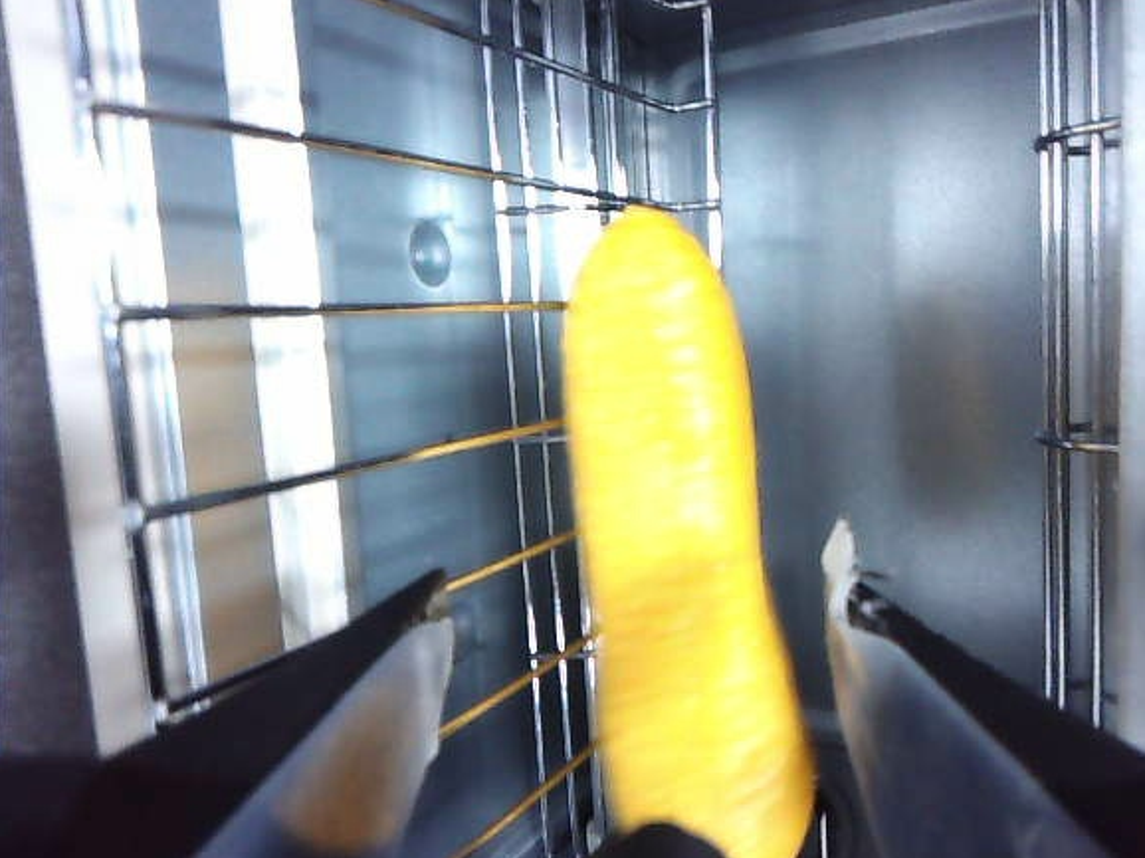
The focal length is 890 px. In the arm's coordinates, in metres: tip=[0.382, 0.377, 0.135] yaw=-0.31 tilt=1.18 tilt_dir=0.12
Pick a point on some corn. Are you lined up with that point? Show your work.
Corn: at (680, 581)
Going straight down, the gripper lands at: (644, 593)
Error right in the image ~ -0.003 m
Error up in the image ~ 0.003 m
Image right, in the arm's axes = (cos(yaw), sin(yaw)) = (cos(-0.31), sin(-0.31)) = (0.952, -0.305)
Image up, in the arm's axes = (-sin(yaw), cos(yaw)) = (0.305, 0.952)
Move = error right * image right + error up * image up = -0.003 * (0.952, -0.305) + 0.003 * (0.305, 0.952) = (-0.002, 0.004) m
Goal = tip + move = (0.382, 0.377) + (-0.002, 0.004) = (0.380, 0.381) m
Length of the move = sqrt((-0.002)**2 + 0.004**2) = 0.004 m
Lined up (within 0.02 m)? 0.004 < 0.02, so yes
